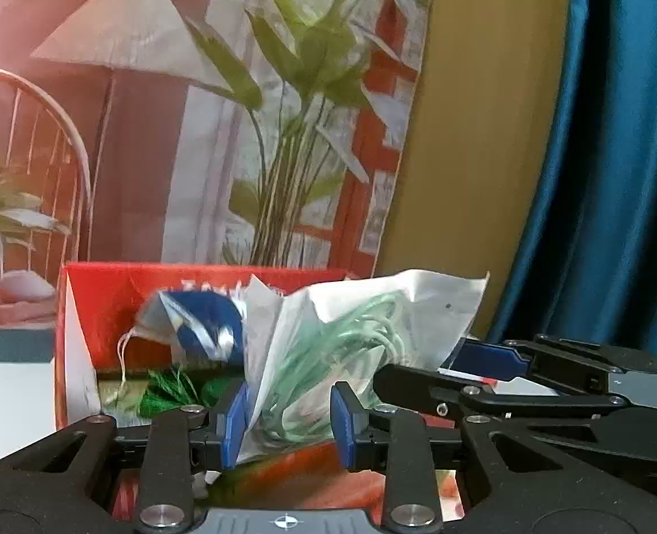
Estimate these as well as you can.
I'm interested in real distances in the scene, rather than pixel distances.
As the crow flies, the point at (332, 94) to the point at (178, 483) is 63.5 centimetres.
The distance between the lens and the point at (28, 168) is 43.5 centimetres.
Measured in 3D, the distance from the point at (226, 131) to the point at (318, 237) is 23.4 centimetres.
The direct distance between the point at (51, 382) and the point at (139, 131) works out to 33.7 centimetres.
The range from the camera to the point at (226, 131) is 56.5 centimetres.
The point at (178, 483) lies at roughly 6.5 centimetres from the camera.
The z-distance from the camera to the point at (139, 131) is 50.2 centimetres.
